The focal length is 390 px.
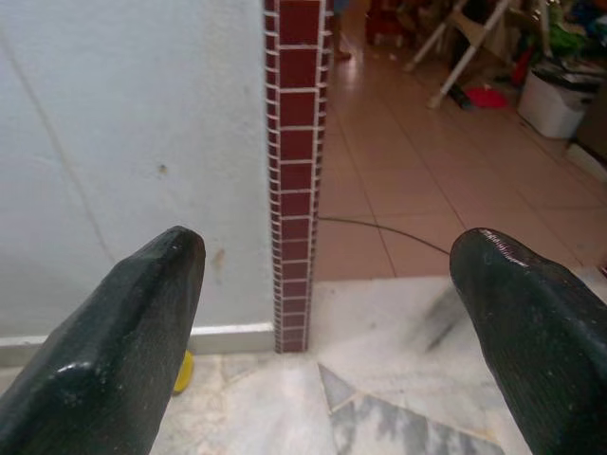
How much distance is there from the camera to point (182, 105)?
1.615 ft

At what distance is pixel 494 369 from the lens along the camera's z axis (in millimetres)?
82

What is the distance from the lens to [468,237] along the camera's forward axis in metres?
0.095

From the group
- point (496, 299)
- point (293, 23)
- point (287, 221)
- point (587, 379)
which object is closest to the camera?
point (587, 379)

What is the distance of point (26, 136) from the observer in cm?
50.9

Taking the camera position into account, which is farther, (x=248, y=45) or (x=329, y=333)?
(x=329, y=333)

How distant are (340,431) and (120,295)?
0.798 m

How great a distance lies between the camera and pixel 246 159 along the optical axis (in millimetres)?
548

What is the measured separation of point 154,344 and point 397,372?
33.65 inches

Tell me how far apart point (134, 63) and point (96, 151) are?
0.145m

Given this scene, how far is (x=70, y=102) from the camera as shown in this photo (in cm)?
48.3

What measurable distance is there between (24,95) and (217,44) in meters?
0.255

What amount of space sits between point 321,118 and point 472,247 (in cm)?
41.9

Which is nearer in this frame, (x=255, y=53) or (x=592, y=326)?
(x=592, y=326)

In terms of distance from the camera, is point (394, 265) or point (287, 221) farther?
point (394, 265)

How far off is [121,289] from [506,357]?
2.97 inches

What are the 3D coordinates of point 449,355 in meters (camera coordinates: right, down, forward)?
(0.325, 0.298, 0.859)

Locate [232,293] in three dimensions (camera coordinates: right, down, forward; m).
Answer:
(-0.143, 0.138, 0.757)

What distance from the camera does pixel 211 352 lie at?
857mm

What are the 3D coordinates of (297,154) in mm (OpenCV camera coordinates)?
(-10, -94, 516)

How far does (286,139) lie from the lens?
19.72 inches

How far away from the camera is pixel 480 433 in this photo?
0.749 m

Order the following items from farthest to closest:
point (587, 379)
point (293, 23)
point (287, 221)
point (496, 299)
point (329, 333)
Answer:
point (329, 333), point (287, 221), point (293, 23), point (496, 299), point (587, 379)
